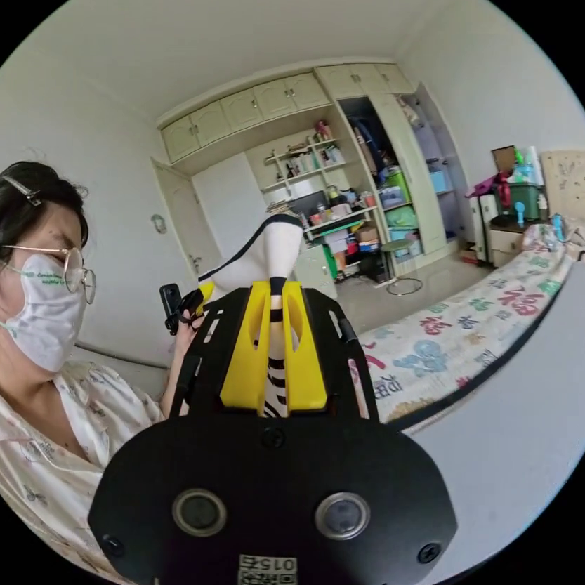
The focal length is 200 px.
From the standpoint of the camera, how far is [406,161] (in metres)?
2.019

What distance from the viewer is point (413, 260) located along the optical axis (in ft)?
7.838

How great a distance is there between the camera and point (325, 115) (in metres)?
2.129

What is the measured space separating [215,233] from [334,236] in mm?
1890

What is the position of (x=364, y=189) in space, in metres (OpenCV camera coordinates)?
(0.965, -1.323, 2.338)

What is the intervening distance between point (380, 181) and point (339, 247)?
106.0cm

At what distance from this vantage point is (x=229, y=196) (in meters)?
2.855

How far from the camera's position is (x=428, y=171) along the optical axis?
204.4 cm

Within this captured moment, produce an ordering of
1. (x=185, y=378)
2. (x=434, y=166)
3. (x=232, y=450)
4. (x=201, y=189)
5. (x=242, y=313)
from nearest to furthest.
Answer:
(x=232, y=450)
(x=185, y=378)
(x=242, y=313)
(x=434, y=166)
(x=201, y=189)

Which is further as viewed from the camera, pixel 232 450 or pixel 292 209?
pixel 292 209

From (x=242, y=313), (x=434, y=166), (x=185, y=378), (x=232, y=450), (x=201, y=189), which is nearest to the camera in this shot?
(x=232, y=450)

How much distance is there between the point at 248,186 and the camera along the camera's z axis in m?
2.809

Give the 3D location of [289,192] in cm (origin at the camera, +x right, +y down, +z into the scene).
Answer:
(-1.9, -150.1, 277.3)

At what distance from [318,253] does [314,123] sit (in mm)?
1984

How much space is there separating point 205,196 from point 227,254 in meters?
1.048

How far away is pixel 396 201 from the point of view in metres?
2.228

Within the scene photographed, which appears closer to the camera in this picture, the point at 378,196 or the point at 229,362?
the point at 229,362

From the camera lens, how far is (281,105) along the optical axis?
191.1 centimetres

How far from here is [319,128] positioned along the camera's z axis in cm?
232.5

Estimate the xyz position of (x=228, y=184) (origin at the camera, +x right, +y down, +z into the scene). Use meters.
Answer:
(-0.994, -1.728, 2.794)

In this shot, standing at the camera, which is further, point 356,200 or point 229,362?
point 356,200

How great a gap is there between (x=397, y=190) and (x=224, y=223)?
8.547ft

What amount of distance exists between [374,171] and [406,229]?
2.828ft
